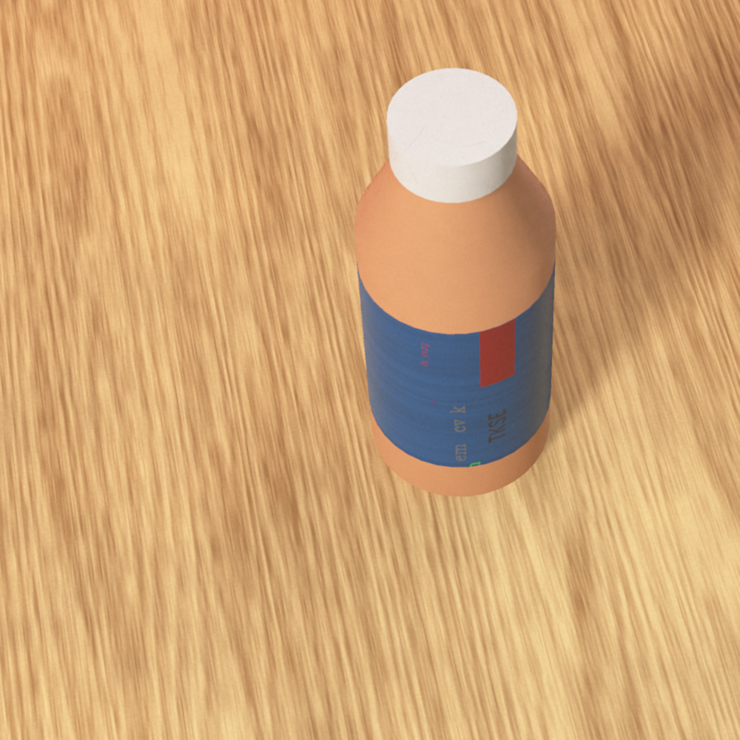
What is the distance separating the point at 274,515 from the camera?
582 millimetres

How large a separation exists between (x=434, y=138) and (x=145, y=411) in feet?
0.50

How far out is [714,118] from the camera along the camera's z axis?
655 mm

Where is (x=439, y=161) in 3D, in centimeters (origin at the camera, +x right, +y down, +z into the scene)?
(1.6, -4.7, 48.5)

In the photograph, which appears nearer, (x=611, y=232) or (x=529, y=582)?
(x=529, y=582)

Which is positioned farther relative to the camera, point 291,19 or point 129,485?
point 291,19

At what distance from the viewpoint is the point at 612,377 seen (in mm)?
602

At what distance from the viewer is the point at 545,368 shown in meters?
0.56

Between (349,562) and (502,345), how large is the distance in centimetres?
8.2

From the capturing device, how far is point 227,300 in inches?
24.60

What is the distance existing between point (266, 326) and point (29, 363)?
0.07 meters

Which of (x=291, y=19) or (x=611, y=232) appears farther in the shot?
(x=291, y=19)

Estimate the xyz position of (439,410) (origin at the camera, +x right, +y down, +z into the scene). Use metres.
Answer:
(0.018, 0.010, 0.549)

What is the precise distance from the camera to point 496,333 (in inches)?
20.60

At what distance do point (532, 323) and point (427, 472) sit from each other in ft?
0.21

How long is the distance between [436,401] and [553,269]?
46 mm

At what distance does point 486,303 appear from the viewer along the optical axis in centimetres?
51.2

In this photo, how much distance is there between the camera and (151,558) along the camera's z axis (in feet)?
1.89

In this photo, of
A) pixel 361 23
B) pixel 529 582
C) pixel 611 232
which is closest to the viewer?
pixel 529 582

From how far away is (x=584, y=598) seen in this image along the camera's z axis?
22.15 inches

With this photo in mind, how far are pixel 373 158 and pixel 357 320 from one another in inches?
2.40

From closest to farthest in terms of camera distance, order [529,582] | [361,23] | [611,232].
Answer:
[529,582] → [611,232] → [361,23]

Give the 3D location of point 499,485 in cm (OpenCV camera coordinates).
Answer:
(3.5, 3.1, 58.2)
